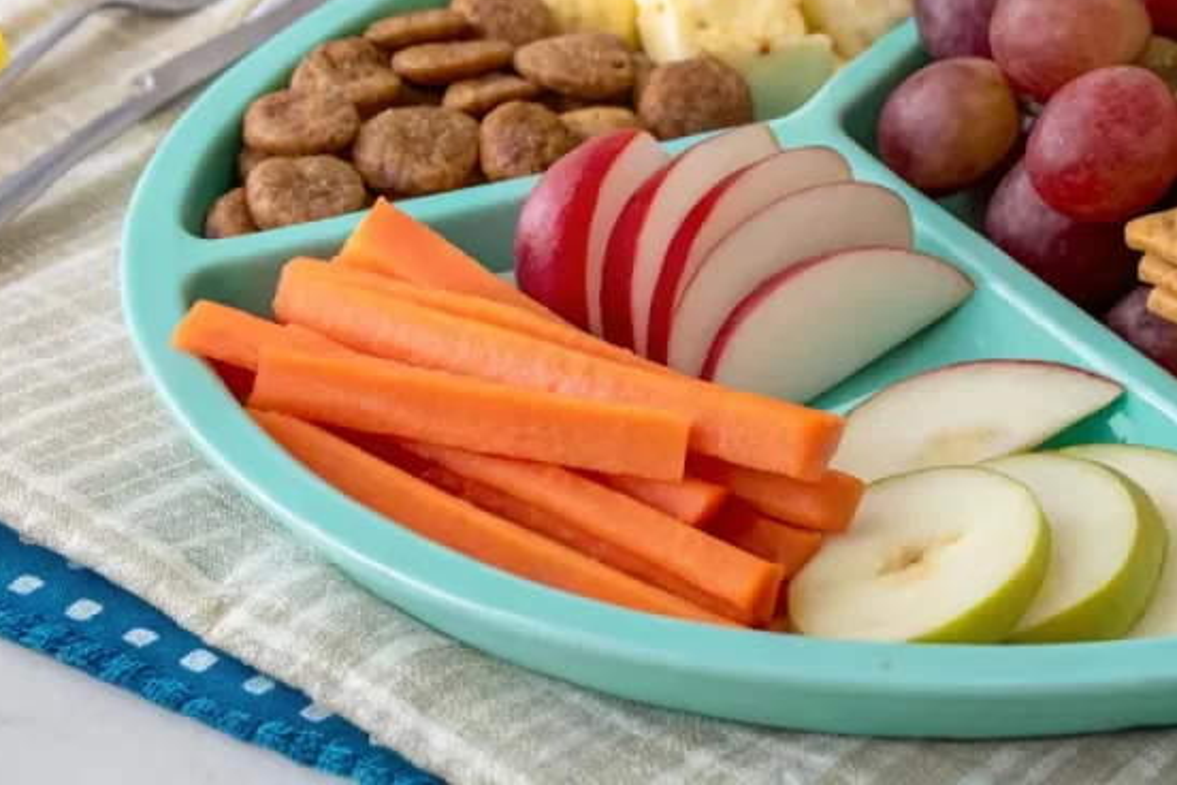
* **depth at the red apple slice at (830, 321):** 48.8 centimeters
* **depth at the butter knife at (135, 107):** 55.9 centimeters
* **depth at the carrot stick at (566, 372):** 44.1 centimeters
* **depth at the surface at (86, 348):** 49.2 centimeters
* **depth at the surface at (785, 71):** 55.7 centimeters
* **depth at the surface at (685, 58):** 54.7 centimeters
